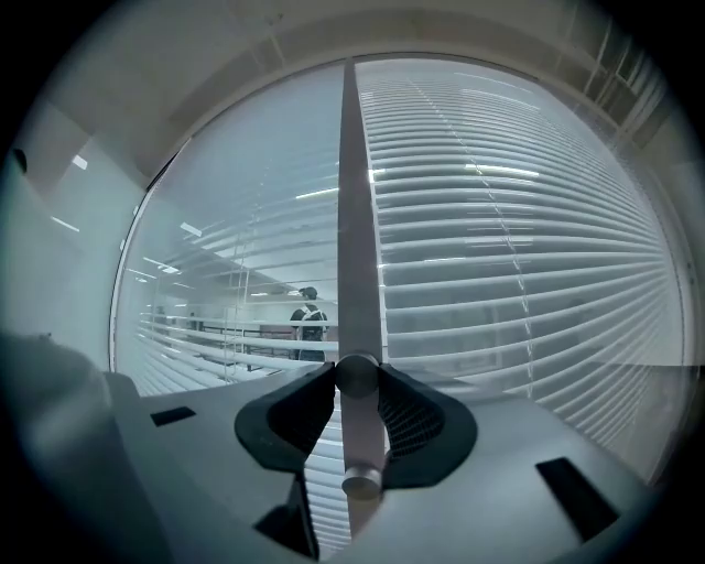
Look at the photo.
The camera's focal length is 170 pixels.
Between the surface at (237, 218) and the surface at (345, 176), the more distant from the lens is the surface at (237, 218).
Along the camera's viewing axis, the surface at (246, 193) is 0.23 metres out.
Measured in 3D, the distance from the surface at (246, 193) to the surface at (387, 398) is 0.32 metres.
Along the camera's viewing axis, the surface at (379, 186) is 0.17 metres out.
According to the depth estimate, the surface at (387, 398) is 0.09 metres from the camera.
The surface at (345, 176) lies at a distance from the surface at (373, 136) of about 0.11 metres.
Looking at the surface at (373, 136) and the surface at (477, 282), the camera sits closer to the surface at (477, 282).
